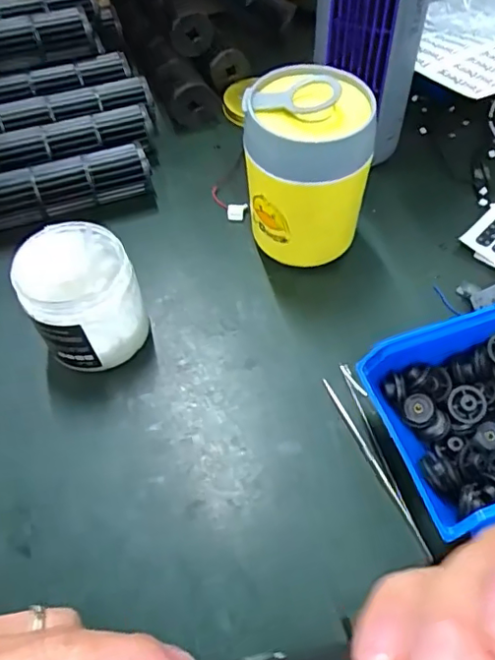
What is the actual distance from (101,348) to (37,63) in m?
0.347

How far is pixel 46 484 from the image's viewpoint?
1.231 feet

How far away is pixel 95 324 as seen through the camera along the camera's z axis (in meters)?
0.369

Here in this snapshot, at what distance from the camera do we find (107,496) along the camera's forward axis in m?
0.365

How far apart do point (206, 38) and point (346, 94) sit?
0.276 metres

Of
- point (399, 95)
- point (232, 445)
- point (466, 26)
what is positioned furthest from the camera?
point (466, 26)

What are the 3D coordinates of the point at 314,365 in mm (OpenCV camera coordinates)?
(50, 26, 410)

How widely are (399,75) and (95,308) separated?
31.5cm

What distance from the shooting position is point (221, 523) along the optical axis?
354 mm

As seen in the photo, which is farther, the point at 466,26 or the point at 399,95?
the point at 466,26

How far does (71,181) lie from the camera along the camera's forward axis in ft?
1.609

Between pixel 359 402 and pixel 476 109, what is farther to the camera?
pixel 476 109

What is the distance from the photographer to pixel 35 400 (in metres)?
0.410

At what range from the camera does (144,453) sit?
1.246 ft

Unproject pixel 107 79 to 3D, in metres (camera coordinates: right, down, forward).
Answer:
(-0.139, -0.252, 0.559)

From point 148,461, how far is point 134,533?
4.6cm

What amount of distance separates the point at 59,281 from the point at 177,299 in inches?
4.09

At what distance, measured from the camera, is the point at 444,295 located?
1.443 ft

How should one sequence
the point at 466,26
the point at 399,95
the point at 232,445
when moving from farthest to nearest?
the point at 466,26
the point at 399,95
the point at 232,445

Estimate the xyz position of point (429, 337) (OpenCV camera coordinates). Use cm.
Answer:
(11.6, 0.5, 34.6)

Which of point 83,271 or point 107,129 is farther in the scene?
point 107,129

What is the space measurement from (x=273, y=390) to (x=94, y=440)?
12.8cm

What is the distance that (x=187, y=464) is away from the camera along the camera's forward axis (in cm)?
37.3
